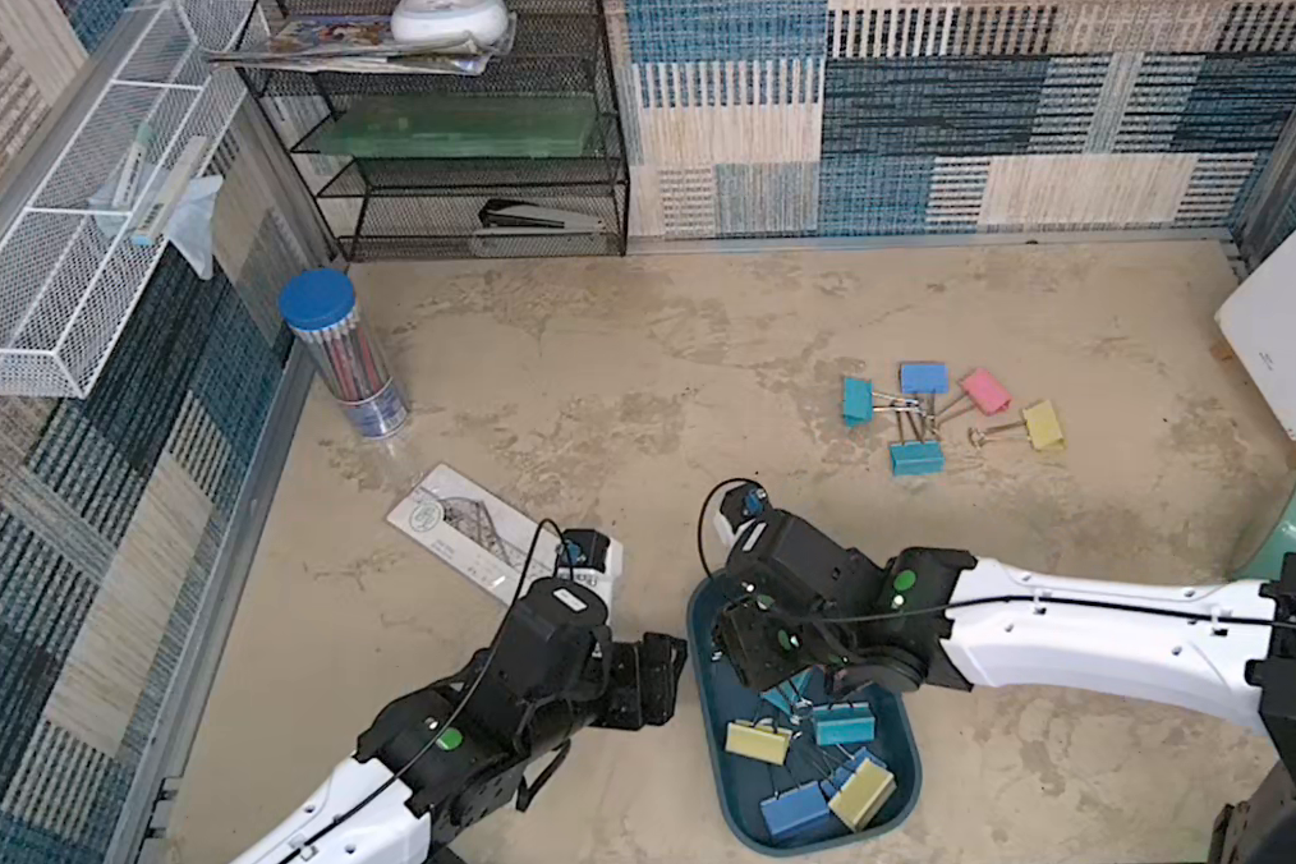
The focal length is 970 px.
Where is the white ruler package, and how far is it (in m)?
(488, 536), 0.975 m
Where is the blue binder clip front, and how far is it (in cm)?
(793, 810), 80.3 cm
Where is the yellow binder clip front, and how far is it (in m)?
(858, 800), 0.789 m
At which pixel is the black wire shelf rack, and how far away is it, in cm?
(446, 114), 108.6 cm
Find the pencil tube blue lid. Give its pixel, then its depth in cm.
(318, 308), 90.8 cm
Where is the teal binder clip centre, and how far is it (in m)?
(904, 460), 1.019 m
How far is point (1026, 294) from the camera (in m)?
1.188
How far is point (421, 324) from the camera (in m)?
1.156
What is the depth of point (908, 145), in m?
1.163
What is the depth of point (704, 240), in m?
1.266
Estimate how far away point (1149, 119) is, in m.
1.146
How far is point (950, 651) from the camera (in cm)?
57.4
